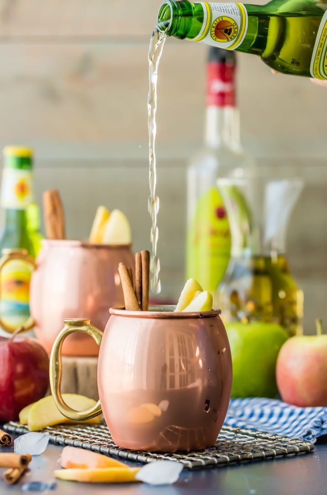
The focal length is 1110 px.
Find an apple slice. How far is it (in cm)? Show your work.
Location: (99, 475)
Endpoints: (54, 475), (139, 471)
Size in the image = √((139 - 54)² + (475 - 471)²) = 85 px
True size ≈ 5.3 cm
Distance = focal length · true size / size in the image = 1110 · 5.3 / 85 = 69.2 cm
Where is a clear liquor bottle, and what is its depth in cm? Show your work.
Location: (208, 173)
Endpoints: (203, 288), (225, 50)
Size in the image = √((225 - 203)² + (288 - 50)²) = 239 px
True size ≈ 28.6 cm
Distance = focal length · true size / size in the image = 1110 · 28.6 / 239 = 132.8 cm
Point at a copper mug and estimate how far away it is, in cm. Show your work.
Location: (155, 377)
Endpoints: (50, 355), (229, 392)
Size in the image = √((229 - 50)² + (392 - 355)²) = 183 px
True size ≈ 12.1 cm
Distance = focal length · true size / size in the image = 1110 · 12.1 / 183 = 73.4 cm
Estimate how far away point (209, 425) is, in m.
0.74
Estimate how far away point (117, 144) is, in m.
1.69
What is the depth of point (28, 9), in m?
1.68
